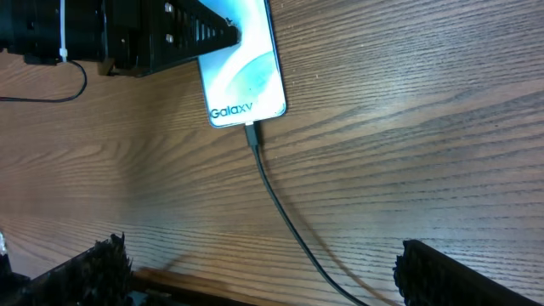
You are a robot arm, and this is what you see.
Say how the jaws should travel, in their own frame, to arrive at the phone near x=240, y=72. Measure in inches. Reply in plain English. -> The TCP reaches the phone near x=240, y=72 after a tool-frame translation of 1.1 inches left, 1.2 inches up and 7.6 inches forward.
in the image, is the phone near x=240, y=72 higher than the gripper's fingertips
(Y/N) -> Y.
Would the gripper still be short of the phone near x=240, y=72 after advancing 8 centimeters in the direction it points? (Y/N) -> Y
